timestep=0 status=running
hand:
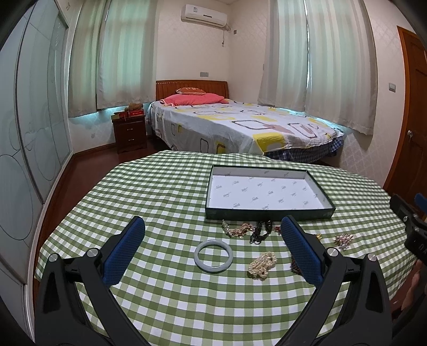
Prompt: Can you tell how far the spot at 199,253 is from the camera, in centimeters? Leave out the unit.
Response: 27.6

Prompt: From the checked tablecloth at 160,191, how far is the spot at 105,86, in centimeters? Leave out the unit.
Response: 218.4

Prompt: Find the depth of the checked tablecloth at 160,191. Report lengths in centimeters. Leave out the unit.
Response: 44.3

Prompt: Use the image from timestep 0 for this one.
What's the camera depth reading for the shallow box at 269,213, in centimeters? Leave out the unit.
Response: 33.4

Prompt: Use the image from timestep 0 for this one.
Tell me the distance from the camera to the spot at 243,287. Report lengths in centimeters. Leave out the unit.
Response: 21.2

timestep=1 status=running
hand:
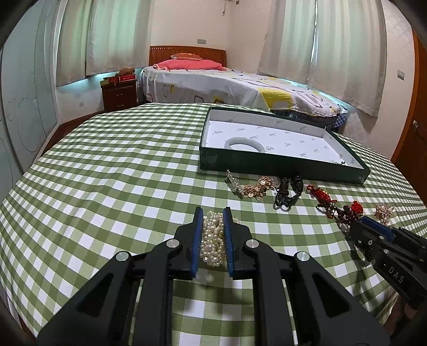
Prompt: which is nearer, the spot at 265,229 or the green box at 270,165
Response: spot at 265,229

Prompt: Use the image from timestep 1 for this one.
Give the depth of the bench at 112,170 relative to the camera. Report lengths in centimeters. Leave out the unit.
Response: 20.7

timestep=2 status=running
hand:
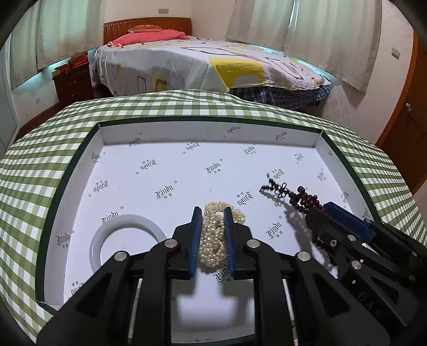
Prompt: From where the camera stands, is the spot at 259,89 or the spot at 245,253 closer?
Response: spot at 245,253

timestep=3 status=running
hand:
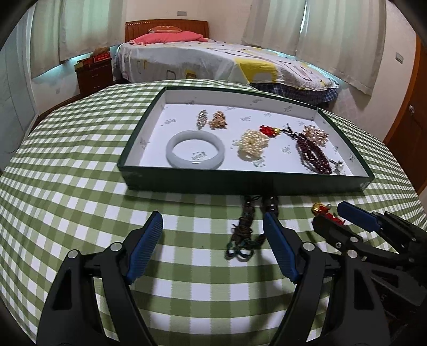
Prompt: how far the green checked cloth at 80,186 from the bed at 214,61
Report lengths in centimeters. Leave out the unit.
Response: 54.5

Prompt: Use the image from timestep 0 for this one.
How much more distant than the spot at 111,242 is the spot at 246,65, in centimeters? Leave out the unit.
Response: 223.0

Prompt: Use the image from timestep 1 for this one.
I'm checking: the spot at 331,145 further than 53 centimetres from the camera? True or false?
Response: False.

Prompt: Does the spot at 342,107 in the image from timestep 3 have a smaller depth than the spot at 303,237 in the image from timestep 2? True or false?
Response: False.

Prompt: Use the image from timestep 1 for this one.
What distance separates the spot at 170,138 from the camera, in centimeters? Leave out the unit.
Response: 29.7

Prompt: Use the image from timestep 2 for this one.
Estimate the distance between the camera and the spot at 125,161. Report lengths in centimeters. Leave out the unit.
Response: 17.1

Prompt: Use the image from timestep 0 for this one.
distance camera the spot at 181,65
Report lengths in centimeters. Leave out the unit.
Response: 226.8

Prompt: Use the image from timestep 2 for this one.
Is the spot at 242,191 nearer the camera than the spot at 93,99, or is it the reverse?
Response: spot at 242,191

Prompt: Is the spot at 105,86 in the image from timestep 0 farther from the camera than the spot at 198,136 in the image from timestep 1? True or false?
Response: True.

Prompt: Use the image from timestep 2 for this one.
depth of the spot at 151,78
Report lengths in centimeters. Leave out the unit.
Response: 51.7

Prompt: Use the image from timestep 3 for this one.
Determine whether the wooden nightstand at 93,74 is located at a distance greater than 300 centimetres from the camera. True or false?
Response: False.

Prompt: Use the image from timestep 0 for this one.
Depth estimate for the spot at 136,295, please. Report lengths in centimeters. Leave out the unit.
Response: 18.3

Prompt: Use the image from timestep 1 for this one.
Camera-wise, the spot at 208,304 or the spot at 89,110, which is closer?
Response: spot at 208,304

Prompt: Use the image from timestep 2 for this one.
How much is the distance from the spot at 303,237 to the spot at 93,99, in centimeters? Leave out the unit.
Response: 215.2

